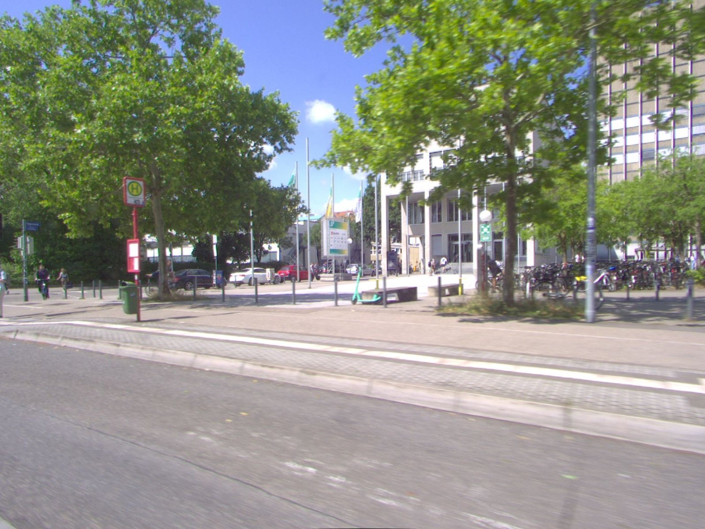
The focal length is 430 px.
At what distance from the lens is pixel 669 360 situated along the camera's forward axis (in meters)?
5.33

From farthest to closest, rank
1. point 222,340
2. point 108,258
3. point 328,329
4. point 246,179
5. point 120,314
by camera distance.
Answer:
point 108,258, point 246,179, point 120,314, point 328,329, point 222,340

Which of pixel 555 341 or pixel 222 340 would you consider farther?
pixel 222 340

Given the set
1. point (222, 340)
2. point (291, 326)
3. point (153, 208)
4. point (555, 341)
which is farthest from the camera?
point (153, 208)

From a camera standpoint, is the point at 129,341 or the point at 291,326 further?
the point at 291,326

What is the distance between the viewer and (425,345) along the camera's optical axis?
21.6 ft

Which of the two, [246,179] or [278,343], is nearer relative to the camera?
[278,343]

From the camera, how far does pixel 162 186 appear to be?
56.9 ft

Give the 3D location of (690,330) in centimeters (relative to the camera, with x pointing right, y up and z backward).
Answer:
(576, -108, -724)

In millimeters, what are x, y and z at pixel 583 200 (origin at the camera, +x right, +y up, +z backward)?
(10296, 2736, -19159)

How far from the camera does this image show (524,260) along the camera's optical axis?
47665mm

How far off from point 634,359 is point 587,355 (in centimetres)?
52

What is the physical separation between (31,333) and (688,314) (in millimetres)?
14708

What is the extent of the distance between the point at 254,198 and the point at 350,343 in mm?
10825

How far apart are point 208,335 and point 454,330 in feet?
14.8

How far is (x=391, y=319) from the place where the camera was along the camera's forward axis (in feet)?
30.5

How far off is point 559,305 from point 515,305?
0.98 m

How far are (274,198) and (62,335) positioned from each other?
39.4 ft

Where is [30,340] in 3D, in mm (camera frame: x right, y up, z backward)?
(-6700, -1519, -9117)

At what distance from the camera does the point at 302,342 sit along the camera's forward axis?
7007mm

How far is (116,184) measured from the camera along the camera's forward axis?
19.8 meters

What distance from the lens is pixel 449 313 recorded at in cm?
1018

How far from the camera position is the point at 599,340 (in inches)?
262
